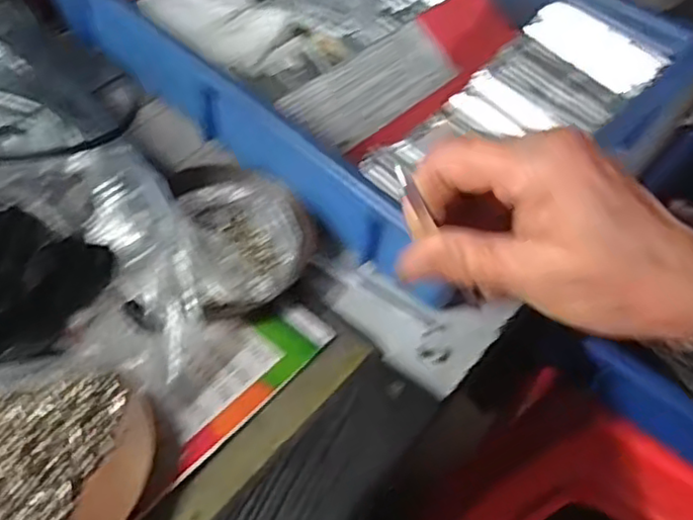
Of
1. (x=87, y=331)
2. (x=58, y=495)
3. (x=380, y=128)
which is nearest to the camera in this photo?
(x=58, y=495)

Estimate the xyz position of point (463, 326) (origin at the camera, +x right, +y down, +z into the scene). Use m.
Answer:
(0.068, 0.039, 0.410)

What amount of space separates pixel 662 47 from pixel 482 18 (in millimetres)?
141

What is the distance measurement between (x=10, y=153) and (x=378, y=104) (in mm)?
256

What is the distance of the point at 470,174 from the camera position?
25.8 centimetres

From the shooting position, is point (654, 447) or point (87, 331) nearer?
point (87, 331)

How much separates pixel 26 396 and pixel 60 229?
107 millimetres

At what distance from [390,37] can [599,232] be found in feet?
1.02

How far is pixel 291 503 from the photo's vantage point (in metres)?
0.33

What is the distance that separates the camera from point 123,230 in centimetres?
37.9

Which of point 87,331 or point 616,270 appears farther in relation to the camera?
point 87,331

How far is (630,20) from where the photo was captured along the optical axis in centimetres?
51.3

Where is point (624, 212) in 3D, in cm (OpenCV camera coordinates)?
(9.5, -1.6, 24.6)

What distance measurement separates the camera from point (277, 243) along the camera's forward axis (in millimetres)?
404

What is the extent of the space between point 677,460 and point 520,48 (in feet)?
1.06

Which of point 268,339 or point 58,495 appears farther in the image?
point 268,339

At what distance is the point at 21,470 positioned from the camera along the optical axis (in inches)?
12.08

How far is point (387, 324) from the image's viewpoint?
1.353 feet

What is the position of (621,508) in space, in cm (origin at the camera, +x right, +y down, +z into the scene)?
(22.2, 20.2, 58.3)

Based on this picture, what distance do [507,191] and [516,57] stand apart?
0.952ft

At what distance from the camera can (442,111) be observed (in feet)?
1.62

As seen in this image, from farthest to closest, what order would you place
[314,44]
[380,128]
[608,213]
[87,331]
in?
[314,44]
[380,128]
[87,331]
[608,213]

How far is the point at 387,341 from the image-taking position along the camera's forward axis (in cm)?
40.4
